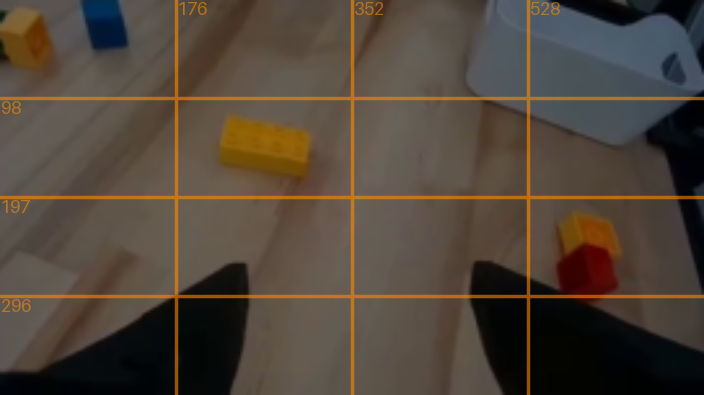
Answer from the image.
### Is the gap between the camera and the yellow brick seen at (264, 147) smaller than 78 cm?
yes

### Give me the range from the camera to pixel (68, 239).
The range from the camera to pixel (68, 239) is 26.2 cm.

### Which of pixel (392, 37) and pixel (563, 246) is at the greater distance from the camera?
Of the pair pixel (392, 37) and pixel (563, 246), the one farther out is pixel (392, 37).

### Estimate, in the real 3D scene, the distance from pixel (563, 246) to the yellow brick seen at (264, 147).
The estimated distance from the yellow brick seen at (264, 147) to pixel (563, 246) is 24.7 cm.

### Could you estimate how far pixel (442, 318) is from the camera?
The photo places pixel (442, 318) at a depth of 29.5 cm.

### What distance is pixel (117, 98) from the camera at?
The z-distance from the camera to pixel (117, 98) is 34.0 cm.

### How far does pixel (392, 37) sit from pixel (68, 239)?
Going straight from pixel (68, 239) to pixel (392, 37) covers 37.1 cm.

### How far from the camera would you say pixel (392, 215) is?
Seen from the camera, pixel (392, 215) lies at a depth of 33.7 cm.

